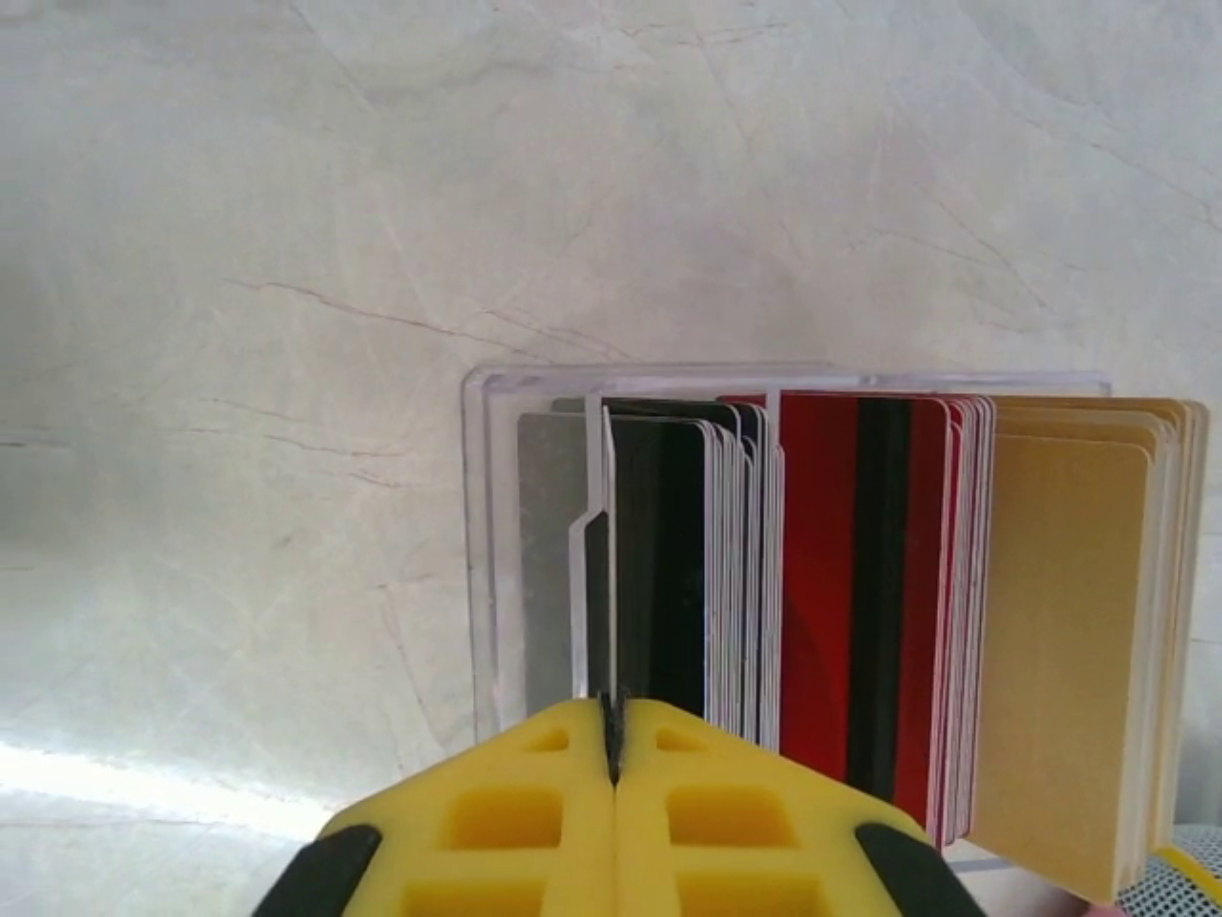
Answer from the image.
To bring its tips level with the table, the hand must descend 0.091 meters.
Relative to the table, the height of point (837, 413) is 0.052 meters.
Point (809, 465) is 0.051 meters above the table.
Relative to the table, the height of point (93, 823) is 0.000 meters.
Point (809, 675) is 0.053 meters above the table.
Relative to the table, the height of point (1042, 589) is 0.072 meters.
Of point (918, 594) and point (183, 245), point (183, 245) is lower.
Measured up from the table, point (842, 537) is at 0.055 meters.
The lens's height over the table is 0.174 meters.
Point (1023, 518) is 0.069 meters above the table.
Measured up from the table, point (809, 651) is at 0.053 meters.
